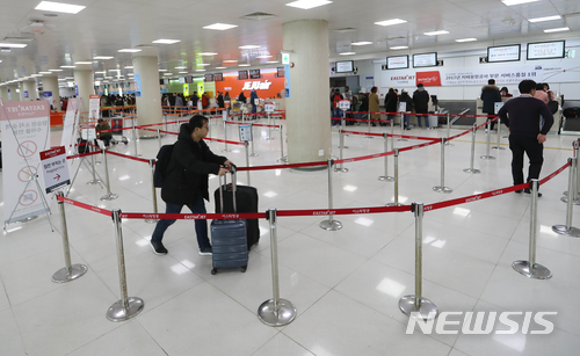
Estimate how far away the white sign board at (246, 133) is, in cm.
780.1
